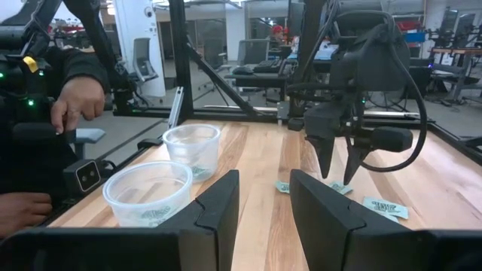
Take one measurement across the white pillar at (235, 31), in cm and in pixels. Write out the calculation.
Real span ≈ 32.4 cm
Edge pixels: (226, 31), (245, 31)
Span in pixels = 245 - 226 = 19 px
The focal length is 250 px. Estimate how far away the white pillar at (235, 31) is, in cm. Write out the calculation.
Distance = focal length · real span / span in pixels = 250 · 32.4 / 19 = 426.3 cm
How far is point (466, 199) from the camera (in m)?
0.390
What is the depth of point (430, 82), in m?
3.926
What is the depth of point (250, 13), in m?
3.853
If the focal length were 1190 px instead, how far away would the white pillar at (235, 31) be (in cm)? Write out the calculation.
Distance = focal length · real span / span in pixels = 1190 · 32.4 / 19 = 2029.3 cm
